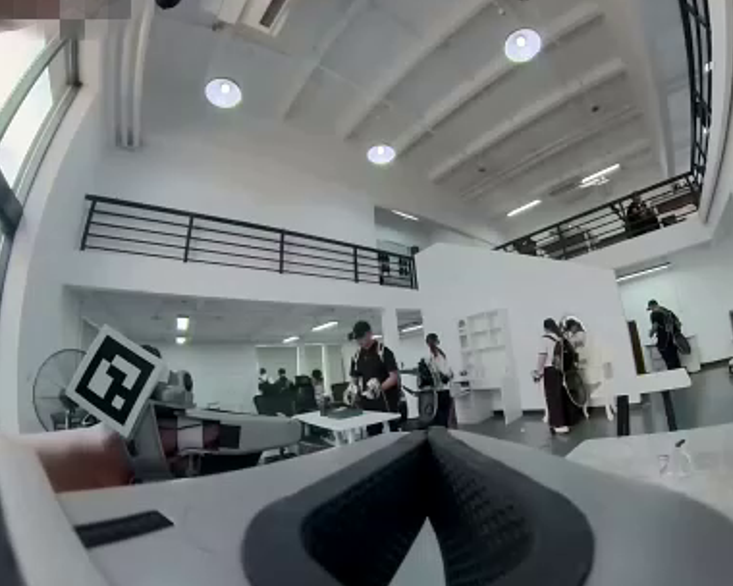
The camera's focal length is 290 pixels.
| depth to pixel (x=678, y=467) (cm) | 44 |
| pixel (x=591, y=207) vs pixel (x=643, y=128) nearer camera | pixel (x=643, y=128) |
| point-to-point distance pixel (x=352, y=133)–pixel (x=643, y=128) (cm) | 731 |
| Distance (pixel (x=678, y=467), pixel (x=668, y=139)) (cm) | 715 |
